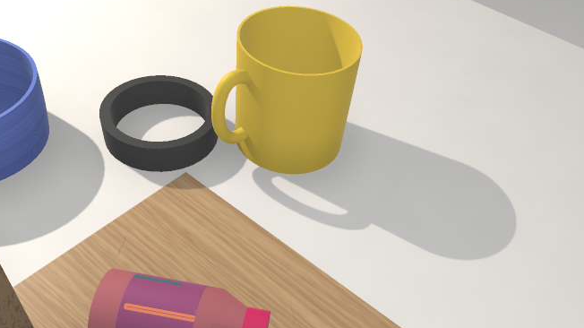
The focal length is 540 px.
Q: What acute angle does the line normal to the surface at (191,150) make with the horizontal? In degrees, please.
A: About 0°.
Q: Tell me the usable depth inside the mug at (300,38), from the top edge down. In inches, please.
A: About 3.5 in.
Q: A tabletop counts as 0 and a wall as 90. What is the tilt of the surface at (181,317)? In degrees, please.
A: About 23°.
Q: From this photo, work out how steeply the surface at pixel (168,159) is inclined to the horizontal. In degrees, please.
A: About 90°.
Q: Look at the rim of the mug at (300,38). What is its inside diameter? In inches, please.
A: About 3.4 in.
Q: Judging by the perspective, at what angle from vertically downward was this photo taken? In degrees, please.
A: About 47°.
